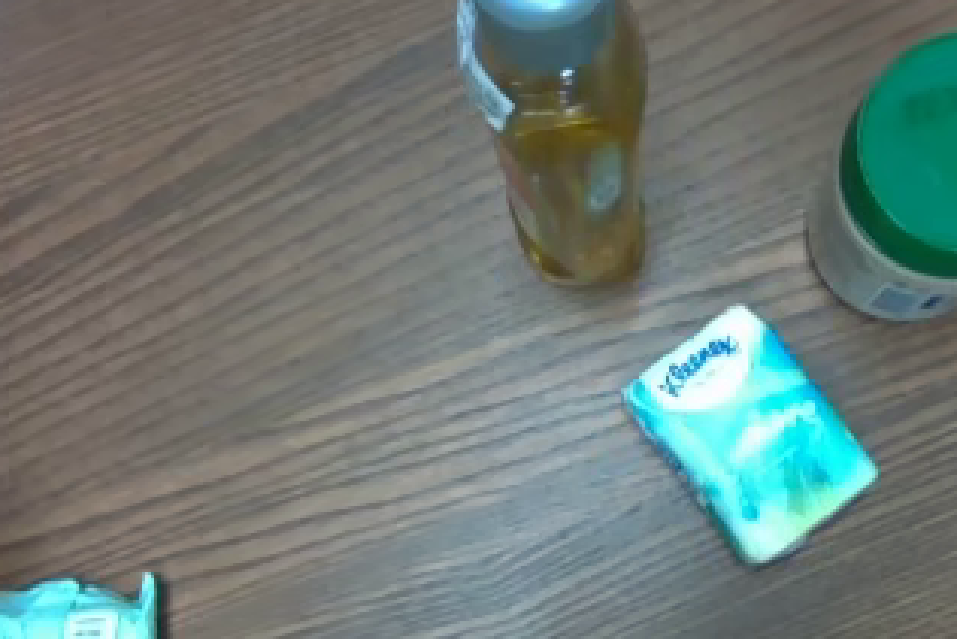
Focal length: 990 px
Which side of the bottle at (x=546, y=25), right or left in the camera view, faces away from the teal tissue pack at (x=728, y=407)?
left
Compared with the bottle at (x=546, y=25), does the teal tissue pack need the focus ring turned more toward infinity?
yes
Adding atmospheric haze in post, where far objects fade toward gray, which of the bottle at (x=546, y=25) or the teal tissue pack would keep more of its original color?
the bottle
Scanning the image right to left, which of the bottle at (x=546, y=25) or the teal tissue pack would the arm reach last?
the bottle
